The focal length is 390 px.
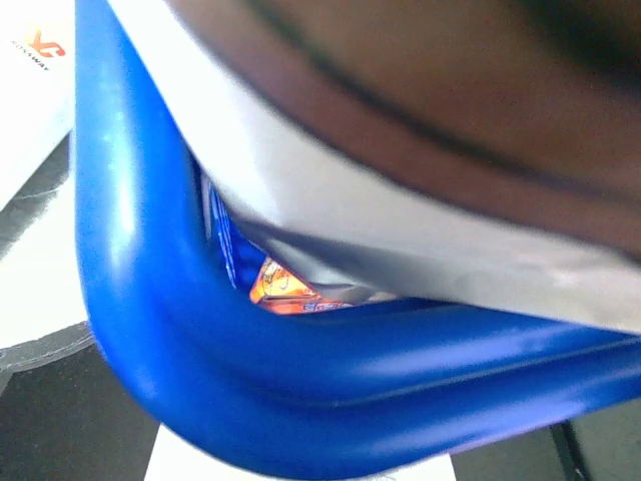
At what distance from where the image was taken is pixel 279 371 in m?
0.06

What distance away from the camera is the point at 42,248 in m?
0.22

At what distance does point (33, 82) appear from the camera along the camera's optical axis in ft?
0.66

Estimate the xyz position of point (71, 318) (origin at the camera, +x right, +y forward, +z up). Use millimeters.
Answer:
(-135, 212, -41)

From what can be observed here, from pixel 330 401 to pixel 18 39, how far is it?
0.24 m

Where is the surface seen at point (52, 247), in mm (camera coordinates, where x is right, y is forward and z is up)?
(-152, 221, -2)

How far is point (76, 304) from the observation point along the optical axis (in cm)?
21.5

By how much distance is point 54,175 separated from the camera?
0.23 m

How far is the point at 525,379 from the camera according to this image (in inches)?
2.85

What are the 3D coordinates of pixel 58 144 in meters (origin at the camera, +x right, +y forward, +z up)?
(-0.162, 0.242, 0.061)

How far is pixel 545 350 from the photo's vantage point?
74mm

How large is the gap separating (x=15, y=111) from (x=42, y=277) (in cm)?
8.7

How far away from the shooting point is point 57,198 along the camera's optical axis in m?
0.23

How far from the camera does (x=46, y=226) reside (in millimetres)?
224

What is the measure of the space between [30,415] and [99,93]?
57 mm
